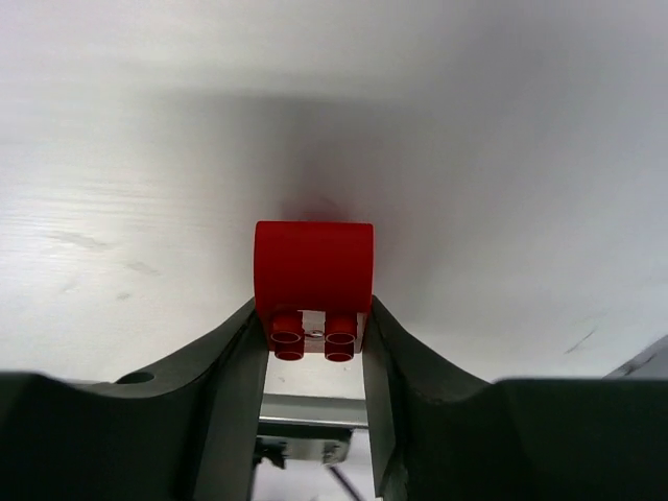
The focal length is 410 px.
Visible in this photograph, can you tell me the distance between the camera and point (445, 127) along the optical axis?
10.0 cm

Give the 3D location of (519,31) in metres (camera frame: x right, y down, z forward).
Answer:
(0.038, -0.046, 0.082)

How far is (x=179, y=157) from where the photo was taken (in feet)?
0.367

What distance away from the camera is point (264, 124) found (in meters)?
0.102

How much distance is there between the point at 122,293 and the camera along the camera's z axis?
17.0 centimetres

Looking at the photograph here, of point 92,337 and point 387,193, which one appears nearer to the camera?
point 387,193

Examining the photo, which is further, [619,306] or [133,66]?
[619,306]

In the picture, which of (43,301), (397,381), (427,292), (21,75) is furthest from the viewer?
(43,301)

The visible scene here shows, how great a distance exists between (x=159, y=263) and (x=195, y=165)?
5.4 centimetres

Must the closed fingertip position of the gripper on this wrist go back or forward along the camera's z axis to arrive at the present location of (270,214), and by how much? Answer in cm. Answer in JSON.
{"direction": "back", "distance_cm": 2.1}

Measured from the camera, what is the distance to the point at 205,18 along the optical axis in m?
0.083

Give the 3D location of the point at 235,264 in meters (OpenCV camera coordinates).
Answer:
(-0.036, 0.003, 0.150)

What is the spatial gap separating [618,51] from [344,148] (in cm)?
6.3

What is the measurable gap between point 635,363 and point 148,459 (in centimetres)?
22.6

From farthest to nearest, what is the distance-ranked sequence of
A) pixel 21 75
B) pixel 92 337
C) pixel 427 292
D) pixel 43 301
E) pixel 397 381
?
pixel 92 337
pixel 43 301
pixel 427 292
pixel 21 75
pixel 397 381

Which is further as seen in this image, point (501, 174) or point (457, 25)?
point (501, 174)

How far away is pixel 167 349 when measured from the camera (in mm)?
210

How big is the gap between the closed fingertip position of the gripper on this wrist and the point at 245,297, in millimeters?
35

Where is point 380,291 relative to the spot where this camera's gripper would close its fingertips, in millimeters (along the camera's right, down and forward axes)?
(24, -3, 9)

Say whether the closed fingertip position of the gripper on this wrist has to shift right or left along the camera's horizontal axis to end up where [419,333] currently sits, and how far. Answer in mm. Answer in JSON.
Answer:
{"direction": "right", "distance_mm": 44}

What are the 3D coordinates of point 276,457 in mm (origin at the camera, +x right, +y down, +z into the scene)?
(-51, 176, 355)

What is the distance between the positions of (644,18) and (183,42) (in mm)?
93

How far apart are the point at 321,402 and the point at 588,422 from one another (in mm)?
245

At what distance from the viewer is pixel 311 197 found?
12.1 cm

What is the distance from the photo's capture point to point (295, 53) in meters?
0.088

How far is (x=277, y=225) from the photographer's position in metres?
0.108

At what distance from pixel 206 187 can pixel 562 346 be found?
0.554ft
